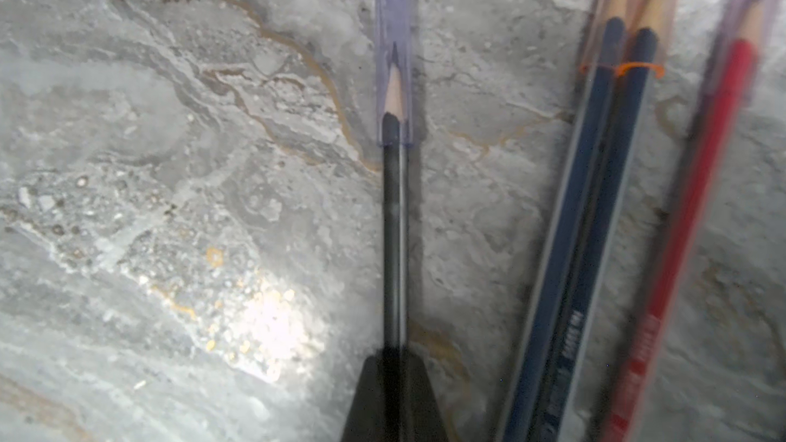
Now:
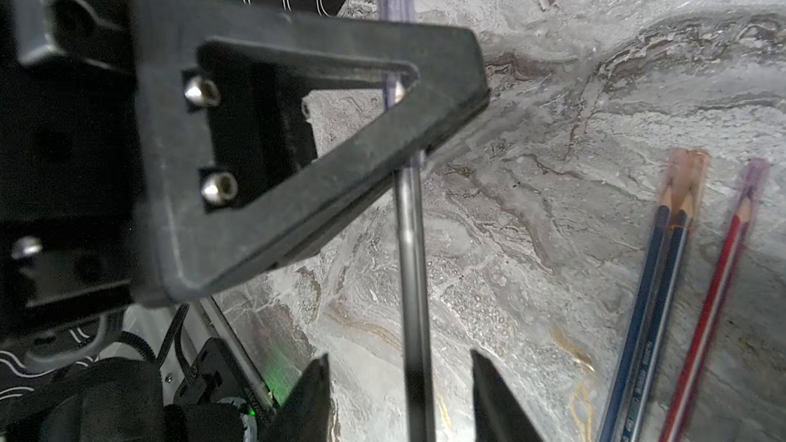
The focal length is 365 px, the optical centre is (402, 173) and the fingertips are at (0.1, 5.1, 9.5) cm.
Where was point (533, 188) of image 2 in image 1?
out of view
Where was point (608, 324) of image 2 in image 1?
[493, 276]
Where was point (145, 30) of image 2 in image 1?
out of view
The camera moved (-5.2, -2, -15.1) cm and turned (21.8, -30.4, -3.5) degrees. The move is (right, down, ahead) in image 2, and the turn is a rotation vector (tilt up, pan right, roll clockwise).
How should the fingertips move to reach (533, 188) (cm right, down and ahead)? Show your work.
In image 1: out of view, so can't triangulate
Estimated depth ≈ 26.5 cm
Right of the camera = (x - centre x) × depth / focal length = (533 - 402) × 26.5 / 365 = 9.5 cm
Down from the camera = (y - centre y) × depth / focal length = (188 - 173) × 26.5 / 365 = 1.1 cm
Offset = (right, down, depth) - fingertips = (9.5, 1.1, 26.5) - (0.1, 5.1, 9.5) = (9.4, -4.0, 17.0) cm
Would the fingertips close on that exact spot? no
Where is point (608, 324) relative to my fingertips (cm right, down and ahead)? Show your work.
In image 1: (493, 276)
Lens distortion: small
Corrected for the turn = (493, 276) rotated by (-21.8, 30.4, 3.5) degrees = (818, 569)
Parallax in y = 569 - 324 = 245 px
Pixels from centre = 569 - 173 = 396 px
Depth = (focal length × move down - pixels from centre × move ahead) / parallax = (365 × (-2) - 396 × (-15.1)) / 245 = (-730 - (-5979.6)) / 245 = 5249.6 / 245 = 21.4 cm
Right of the camera ≈ 12.1 cm
Down from the camera ≈ 8.3 cm
Offset = (right, down, depth) - fingertips = (12.1, 8.3, 21.4) - (0.1, 5.1, 9.5) = (12.0, 3.2, 11.9) cm
Would the fingertips close on that exact spot? no
